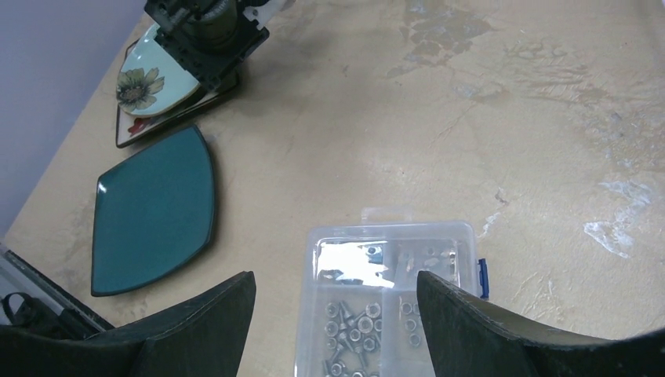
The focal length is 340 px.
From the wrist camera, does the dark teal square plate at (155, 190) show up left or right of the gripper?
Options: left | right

left

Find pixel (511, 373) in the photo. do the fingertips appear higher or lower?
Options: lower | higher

higher

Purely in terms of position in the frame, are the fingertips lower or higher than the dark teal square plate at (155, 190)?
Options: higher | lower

lower

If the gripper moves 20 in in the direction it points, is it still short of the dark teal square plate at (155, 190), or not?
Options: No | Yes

No

